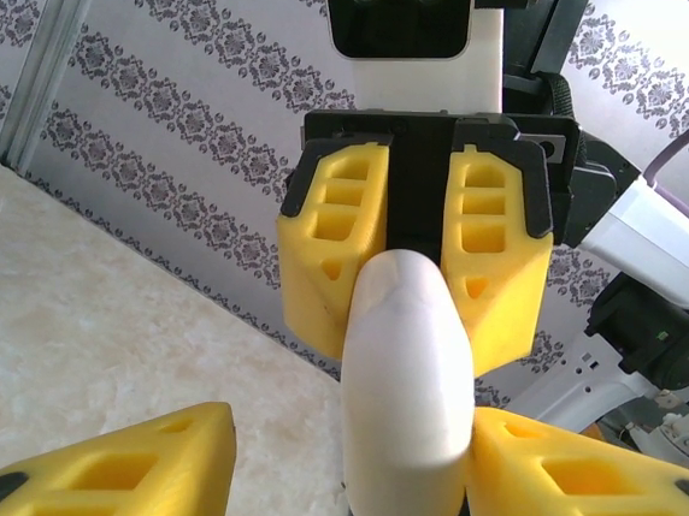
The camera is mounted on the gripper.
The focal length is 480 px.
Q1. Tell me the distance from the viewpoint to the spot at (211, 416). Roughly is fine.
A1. 8cm

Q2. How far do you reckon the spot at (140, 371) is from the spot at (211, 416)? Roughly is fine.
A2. 52cm

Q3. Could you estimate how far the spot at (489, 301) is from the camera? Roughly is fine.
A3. 10cm

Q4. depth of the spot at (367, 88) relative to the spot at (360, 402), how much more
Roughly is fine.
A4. 8cm

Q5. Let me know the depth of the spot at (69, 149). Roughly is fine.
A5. 77cm

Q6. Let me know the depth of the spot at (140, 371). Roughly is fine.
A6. 55cm

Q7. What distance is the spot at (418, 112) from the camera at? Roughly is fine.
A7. 16cm

